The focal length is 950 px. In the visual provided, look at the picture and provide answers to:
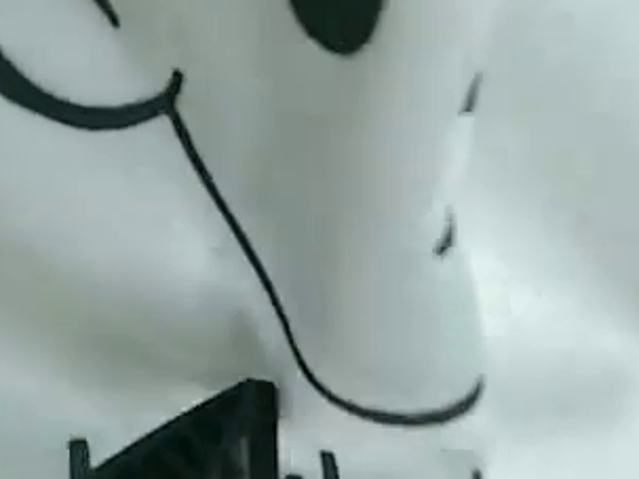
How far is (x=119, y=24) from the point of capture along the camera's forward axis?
0.373ft

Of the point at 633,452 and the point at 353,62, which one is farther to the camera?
the point at 633,452

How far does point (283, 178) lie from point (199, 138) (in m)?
0.012

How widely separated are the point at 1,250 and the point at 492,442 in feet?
0.248

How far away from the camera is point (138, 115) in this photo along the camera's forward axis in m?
0.119

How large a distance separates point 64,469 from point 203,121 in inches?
2.39

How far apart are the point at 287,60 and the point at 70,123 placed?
0.029 meters

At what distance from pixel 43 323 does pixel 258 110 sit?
0.044 meters

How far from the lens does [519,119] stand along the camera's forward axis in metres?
0.120

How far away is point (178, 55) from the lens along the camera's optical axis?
0.115 metres

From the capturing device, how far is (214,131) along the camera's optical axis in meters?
0.119

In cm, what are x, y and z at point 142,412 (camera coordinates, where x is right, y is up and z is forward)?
(-2.6, -2.5, 13.9)

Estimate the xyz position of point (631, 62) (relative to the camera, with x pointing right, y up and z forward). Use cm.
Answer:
(3.8, 2.1, 11.6)

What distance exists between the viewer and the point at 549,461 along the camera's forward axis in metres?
0.143

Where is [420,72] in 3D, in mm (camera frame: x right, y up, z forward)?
(12, 19, 112)

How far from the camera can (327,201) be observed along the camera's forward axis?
4.74 inches

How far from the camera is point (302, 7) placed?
0.361 ft

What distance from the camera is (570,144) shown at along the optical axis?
12.1cm

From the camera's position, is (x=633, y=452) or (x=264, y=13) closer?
(x=264, y=13)

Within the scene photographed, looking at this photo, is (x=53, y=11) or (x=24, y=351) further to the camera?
(x=24, y=351)
